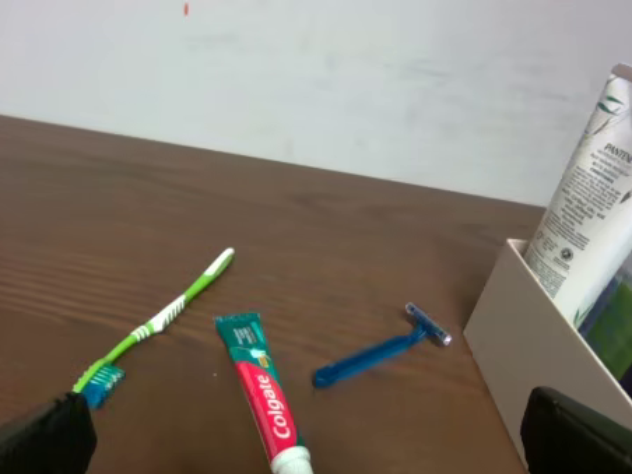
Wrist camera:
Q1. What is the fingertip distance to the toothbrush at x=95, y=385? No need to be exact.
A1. 22 cm, roughly.

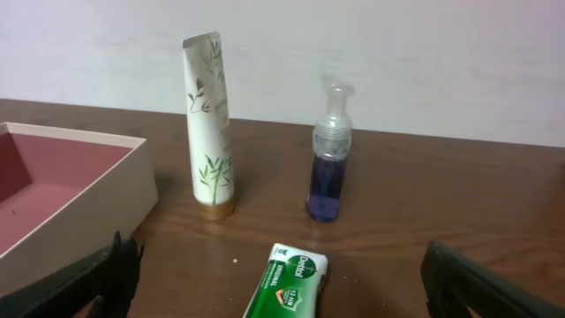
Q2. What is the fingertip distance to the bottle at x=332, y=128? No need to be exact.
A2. 24 cm, roughly.

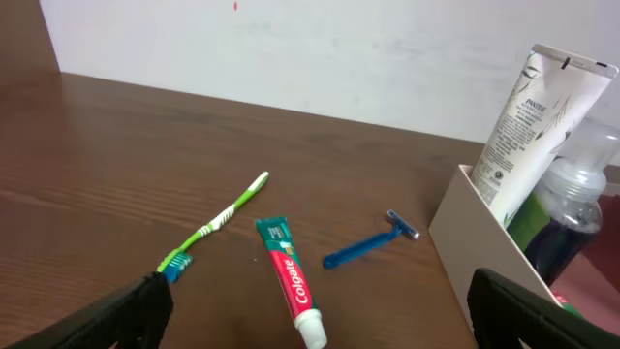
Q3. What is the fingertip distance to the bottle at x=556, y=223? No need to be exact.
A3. 26 cm, roughly.

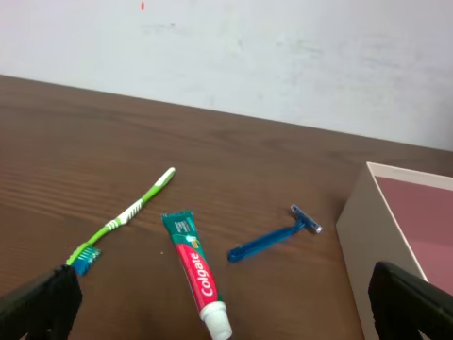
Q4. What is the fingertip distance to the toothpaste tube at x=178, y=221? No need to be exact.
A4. 23 cm, roughly.

